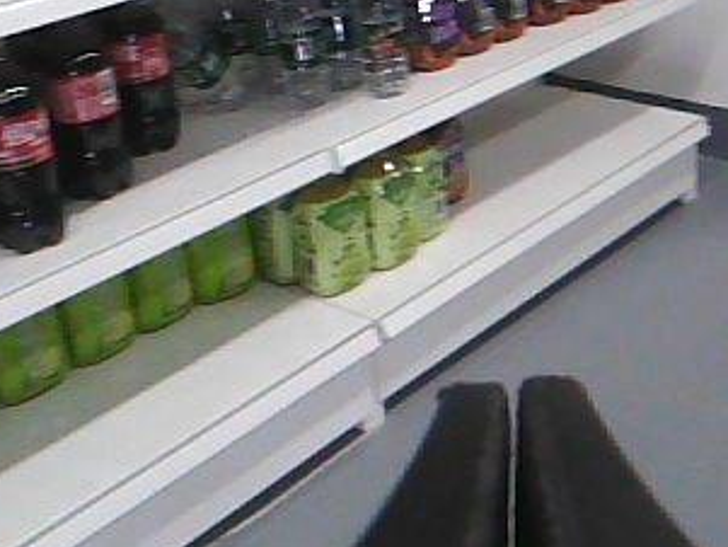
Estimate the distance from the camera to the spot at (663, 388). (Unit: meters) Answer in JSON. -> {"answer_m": 1.73}
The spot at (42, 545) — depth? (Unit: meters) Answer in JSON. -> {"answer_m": 1.37}
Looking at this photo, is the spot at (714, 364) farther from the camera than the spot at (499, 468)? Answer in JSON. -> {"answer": true}
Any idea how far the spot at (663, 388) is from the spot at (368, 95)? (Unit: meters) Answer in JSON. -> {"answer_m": 0.61}
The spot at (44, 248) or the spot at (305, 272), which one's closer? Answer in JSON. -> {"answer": "spot at (44, 248)"}
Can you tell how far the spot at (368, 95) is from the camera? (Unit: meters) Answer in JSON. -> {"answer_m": 1.74}
